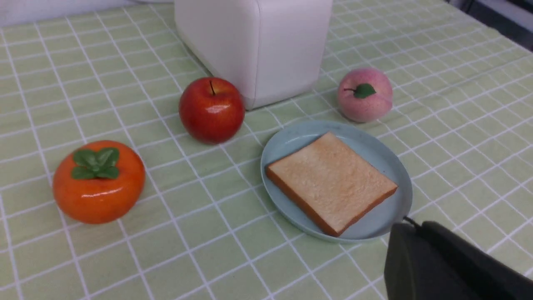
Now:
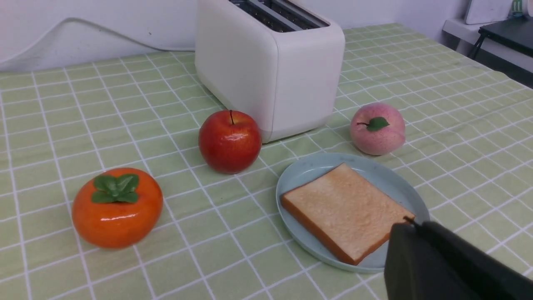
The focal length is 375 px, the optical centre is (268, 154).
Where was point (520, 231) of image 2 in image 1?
[499, 199]
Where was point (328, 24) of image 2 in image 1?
out of view
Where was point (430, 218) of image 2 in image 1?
[413, 187]
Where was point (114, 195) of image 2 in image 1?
[94, 170]
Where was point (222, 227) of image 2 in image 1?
[206, 199]
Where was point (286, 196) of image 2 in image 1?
[271, 167]
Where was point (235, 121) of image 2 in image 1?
[216, 90]
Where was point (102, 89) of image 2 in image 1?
[77, 48]
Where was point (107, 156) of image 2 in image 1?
[86, 124]
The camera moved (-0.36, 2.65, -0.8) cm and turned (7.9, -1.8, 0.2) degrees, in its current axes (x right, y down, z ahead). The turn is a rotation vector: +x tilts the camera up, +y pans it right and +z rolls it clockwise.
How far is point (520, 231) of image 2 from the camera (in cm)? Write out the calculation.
Match in image 1: (499, 199)
Lens distortion: small
With the camera's turn undone = (499, 199) rotated by (-7.9, 1.8, -0.2) degrees = (522, 253)
Disparity in y = 253 − 231 = 22 px
Pixels from centre = 253 − 154 = 99 px
Depth = (focal length × move down − pixels from centre × move ahead) / disparity = (375 × 2.65 − 99 × (-0.8)) / 22 = (993.75 − (-79.2)) / 22 = 1072.95 / 22 = 48.8 cm
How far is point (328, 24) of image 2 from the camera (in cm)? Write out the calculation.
Match in image 1: out of view, so can't triangulate
Estimated depth ≈ 49.9 cm
